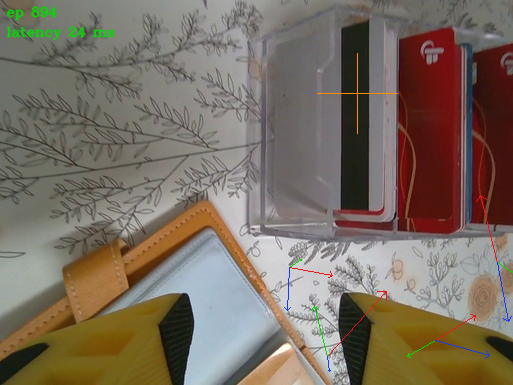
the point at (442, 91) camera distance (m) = 0.135
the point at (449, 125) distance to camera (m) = 0.134
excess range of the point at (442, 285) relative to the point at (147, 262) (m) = 0.099
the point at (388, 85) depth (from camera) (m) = 0.136
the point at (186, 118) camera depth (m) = 0.152
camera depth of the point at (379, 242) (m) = 0.208
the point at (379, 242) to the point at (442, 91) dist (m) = 0.106
